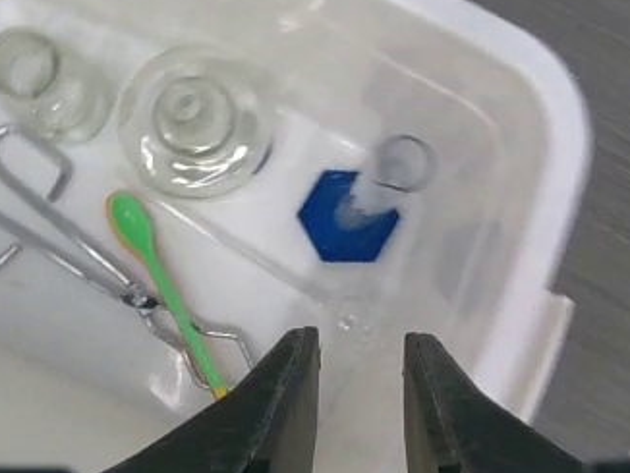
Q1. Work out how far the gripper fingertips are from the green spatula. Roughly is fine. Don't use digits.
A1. Thirty centimetres

